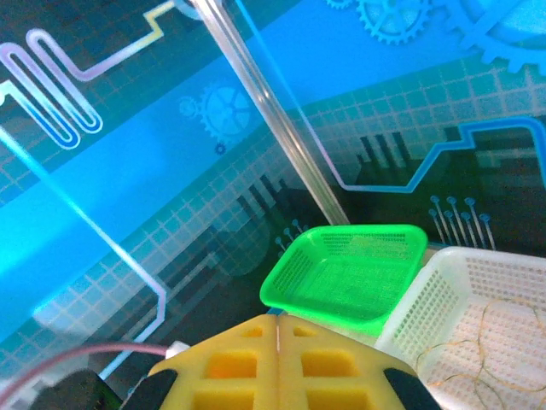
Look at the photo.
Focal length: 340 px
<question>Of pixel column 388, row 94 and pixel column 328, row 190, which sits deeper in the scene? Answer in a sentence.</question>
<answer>As for pixel column 388, row 94 and pixel column 328, row 190, the farther away is pixel column 328, row 190.</answer>
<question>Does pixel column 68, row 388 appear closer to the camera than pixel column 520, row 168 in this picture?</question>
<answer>Yes.</answer>
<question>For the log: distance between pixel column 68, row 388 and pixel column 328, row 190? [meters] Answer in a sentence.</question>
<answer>Measured point to point, pixel column 68, row 388 and pixel column 328, row 190 are 0.795 m apart.</answer>
